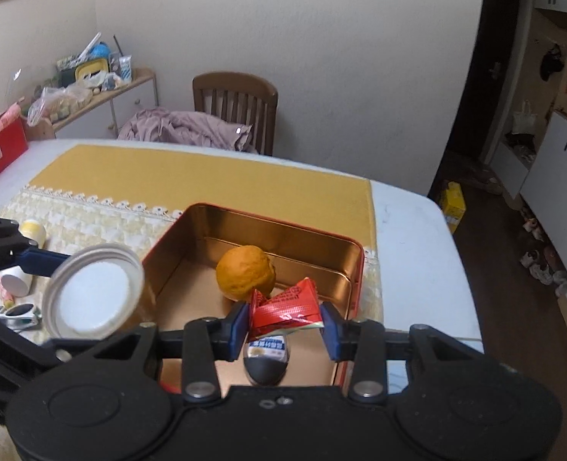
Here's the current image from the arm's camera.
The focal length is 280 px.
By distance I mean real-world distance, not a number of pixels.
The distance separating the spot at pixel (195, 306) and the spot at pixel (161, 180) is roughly 0.253 meters.
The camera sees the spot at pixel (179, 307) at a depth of 0.262 meters.
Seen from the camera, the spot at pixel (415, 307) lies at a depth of 0.286 meters.
